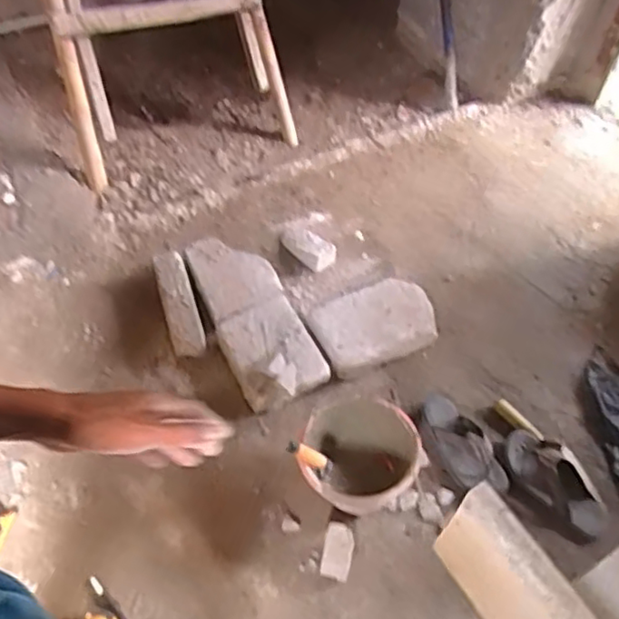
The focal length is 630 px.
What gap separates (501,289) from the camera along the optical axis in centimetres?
186.7

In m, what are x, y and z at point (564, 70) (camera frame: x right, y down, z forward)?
(1.007, -0.943, 2.487)

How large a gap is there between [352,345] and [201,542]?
59.1 centimetres

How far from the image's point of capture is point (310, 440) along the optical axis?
1.395m

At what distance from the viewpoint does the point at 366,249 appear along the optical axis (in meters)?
1.947

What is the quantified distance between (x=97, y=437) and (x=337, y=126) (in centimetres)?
222.7

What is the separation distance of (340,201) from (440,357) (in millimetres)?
632

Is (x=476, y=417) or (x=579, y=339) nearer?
(x=476, y=417)

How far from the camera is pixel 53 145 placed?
2.302 m

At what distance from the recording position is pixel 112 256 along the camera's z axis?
189.4 cm

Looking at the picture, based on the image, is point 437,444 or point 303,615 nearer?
point 303,615

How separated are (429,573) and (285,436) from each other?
0.448 metres

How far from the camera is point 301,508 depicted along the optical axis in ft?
4.556

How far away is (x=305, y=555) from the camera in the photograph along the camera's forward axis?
1.338m

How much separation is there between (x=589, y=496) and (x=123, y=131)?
2.007 meters

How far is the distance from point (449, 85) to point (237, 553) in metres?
2.003

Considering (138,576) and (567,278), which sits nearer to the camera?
(138,576)

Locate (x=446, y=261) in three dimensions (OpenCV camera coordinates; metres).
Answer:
(0.415, -0.145, 1.918)

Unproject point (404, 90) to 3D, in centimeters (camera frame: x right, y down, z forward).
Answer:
(39.9, -92.1, 265.0)

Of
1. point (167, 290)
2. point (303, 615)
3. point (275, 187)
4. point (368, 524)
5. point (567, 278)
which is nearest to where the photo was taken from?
point (303, 615)

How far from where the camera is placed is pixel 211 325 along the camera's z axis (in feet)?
5.553

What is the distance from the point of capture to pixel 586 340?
1752 mm

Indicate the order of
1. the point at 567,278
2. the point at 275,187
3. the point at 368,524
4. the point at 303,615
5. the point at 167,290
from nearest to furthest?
1. the point at 303,615
2. the point at 368,524
3. the point at 167,290
4. the point at 567,278
5. the point at 275,187
